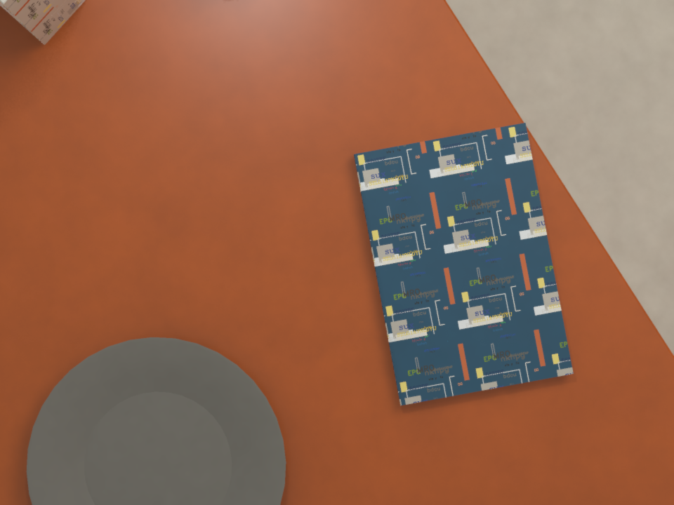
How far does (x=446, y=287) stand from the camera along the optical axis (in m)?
1.68

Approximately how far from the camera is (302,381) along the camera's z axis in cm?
168.2

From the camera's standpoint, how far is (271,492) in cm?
165.9

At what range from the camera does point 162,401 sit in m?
1.68

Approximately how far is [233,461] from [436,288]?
0.819 feet

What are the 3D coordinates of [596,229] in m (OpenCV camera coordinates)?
(0.354, -0.032, 2.443)

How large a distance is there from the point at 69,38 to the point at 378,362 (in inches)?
16.70

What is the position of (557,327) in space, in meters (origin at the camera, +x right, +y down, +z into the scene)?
(0.206, 0.070, 1.673)

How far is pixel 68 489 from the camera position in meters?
1.67

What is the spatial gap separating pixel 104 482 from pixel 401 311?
32.0cm

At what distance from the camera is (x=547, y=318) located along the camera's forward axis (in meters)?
1.67

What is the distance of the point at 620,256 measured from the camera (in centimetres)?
244.1

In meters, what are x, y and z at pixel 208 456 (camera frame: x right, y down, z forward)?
(-0.120, 0.191, 1.674)

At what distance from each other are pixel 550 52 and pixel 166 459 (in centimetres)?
101.7

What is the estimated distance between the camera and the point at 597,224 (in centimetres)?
244.3

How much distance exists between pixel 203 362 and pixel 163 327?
0.05 metres

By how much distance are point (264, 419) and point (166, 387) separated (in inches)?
3.82

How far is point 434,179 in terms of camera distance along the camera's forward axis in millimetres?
1680
